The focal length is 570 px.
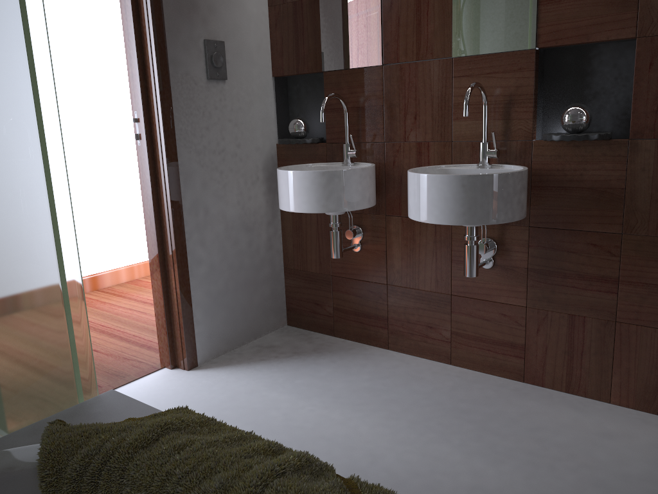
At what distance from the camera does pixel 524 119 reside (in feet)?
6.80

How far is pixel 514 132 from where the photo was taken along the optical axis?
2106mm

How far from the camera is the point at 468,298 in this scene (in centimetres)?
235

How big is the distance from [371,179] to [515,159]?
1.84 feet

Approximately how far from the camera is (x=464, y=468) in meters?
1.74

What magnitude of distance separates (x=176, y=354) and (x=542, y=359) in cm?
155

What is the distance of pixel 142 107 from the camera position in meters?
2.30

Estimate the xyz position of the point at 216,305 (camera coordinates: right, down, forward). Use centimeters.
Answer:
(-52, 27, 262)

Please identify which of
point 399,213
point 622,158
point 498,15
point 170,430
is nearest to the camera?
point 170,430

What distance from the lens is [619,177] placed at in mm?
1923

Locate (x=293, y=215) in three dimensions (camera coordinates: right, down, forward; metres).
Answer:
(-0.18, -0.16, 2.85)

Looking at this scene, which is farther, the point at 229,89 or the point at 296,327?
the point at 296,327

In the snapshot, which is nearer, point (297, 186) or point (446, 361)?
point (297, 186)

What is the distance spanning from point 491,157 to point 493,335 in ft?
2.37

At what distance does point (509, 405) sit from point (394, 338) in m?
0.65

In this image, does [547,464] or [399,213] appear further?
[399,213]

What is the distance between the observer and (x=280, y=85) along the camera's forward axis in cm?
281

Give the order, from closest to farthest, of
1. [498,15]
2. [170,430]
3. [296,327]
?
[170,430], [498,15], [296,327]

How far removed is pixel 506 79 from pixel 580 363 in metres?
1.09

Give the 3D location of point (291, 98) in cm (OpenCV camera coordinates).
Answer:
(-19, -75, 286)

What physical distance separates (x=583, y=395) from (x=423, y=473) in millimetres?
798

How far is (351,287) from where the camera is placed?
107 inches

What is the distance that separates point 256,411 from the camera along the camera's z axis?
84.4 inches
